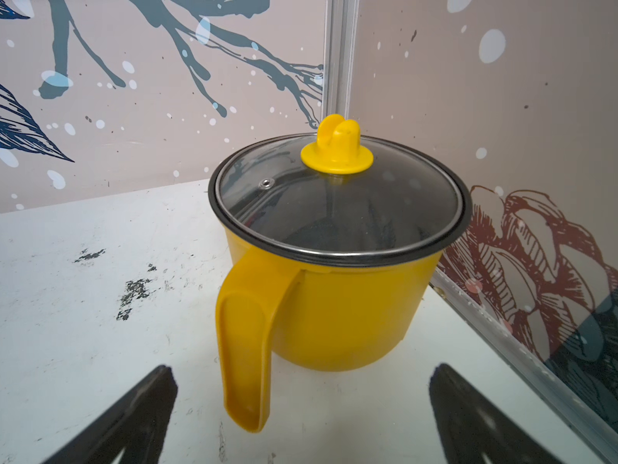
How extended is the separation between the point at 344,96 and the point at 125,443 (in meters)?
0.504

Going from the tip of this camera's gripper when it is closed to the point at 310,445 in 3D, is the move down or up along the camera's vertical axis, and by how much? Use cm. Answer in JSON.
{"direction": "down", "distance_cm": 7.8}

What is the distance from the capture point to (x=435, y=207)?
153 mm

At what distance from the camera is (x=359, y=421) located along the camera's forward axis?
0.181m

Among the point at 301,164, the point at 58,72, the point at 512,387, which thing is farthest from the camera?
the point at 58,72

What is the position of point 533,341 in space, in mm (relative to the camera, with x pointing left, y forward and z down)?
(-222, 265, 101)

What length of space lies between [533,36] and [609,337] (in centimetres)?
22.2

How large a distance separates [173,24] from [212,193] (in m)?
0.337

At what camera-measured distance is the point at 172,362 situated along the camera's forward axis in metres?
0.206

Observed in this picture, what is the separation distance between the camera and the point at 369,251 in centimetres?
12.5

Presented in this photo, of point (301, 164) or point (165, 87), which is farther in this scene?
point (165, 87)

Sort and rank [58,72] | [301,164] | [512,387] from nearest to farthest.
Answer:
[301,164] → [512,387] → [58,72]

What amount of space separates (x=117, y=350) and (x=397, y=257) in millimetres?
232

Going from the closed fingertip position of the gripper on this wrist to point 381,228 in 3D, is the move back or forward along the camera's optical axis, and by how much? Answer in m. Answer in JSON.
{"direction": "forward", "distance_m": 0.041}

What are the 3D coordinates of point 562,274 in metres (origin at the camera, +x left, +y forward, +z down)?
(-0.212, 0.224, 0.033)

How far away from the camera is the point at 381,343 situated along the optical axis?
181mm

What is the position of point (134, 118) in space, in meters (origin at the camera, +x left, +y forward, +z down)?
(0.267, 0.390, -0.162)

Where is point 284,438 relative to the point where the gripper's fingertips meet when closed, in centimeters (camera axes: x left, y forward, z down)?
(1.4, 7.6, 7.6)

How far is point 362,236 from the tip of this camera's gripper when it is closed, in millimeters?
66

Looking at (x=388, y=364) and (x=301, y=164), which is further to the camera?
(x=388, y=364)

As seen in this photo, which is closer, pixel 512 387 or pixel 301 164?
pixel 301 164

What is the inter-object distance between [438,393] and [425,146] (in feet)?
0.963

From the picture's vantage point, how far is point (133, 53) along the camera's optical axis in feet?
1.162

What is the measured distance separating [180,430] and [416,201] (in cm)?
20.5

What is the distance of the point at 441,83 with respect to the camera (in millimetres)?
281

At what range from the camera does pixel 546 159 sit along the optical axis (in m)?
0.211

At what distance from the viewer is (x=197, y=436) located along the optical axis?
17.0 centimetres
